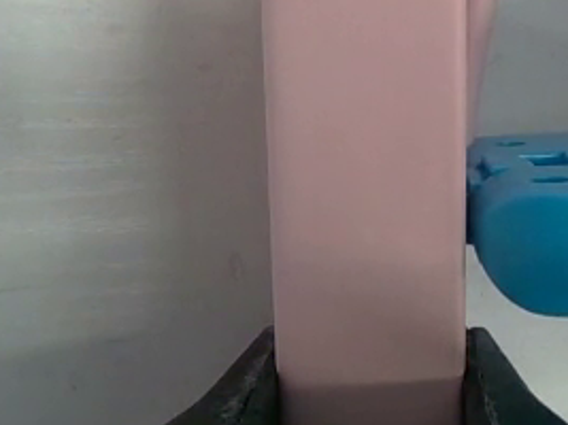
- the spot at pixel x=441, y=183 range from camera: 10.8 cm.
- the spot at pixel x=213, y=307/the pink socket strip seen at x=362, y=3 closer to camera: The pink socket strip seen at x=362, y=3.
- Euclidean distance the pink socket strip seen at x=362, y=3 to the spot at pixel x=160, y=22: 4.7 cm.
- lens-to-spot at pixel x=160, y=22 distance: 14.0 cm.
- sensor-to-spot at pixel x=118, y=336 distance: 15.0 cm.
